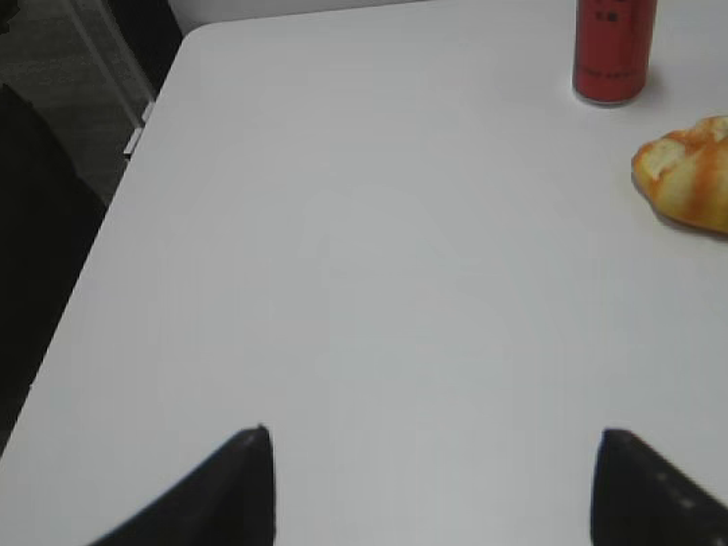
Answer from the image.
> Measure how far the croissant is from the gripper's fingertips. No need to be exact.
346 millimetres
